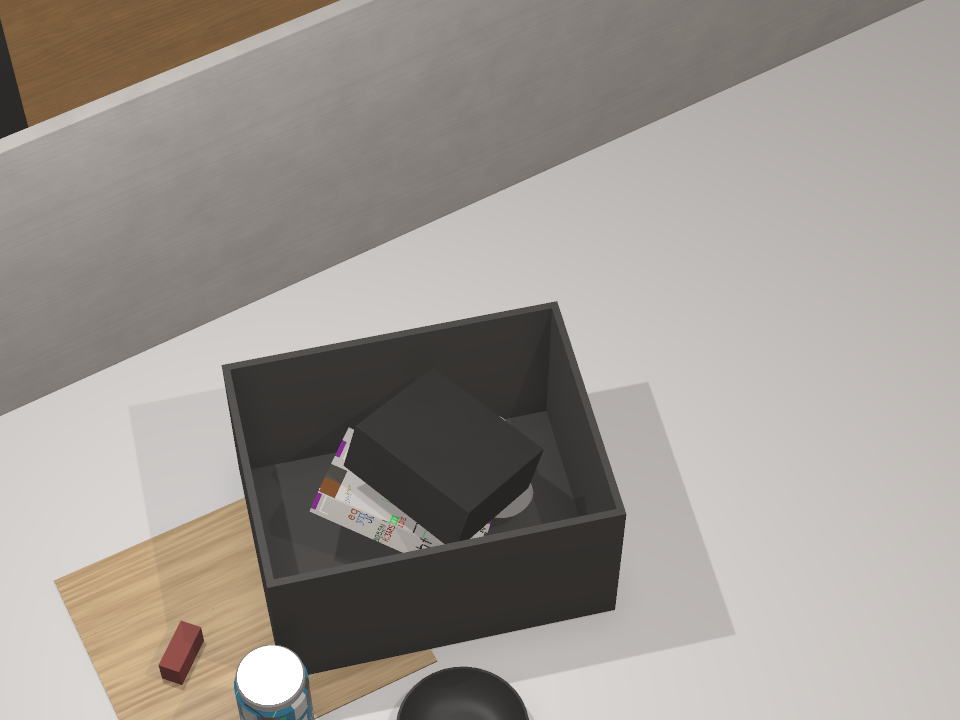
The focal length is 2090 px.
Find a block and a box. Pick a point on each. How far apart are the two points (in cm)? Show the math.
Block: pixel (181, 652), depth: about 240.6 cm
Box: pixel (442, 457), depth: about 235.5 cm
Difference across the image: about 37.7 cm
Depth difference = 240.6 - 235.5 = 5.1 cm
Total distance = sqrt(difference across the image^2 + depth difference^2) = sqrt(37.7^2 + 5.1^2) = 38.0 cm
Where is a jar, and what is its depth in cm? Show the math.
Location: (273, 685)
Opposite edges: (234, 682), (308, 682)
Span in the image = 308 - 234 = 74 px
Physical span: about 8.0 cm
Distance from the camera = focal length * physical span / span in the image = 2090 * 8.0 / 74 = 225.9 cm
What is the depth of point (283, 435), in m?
2.542
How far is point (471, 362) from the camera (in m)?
2.511
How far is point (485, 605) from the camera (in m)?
2.392
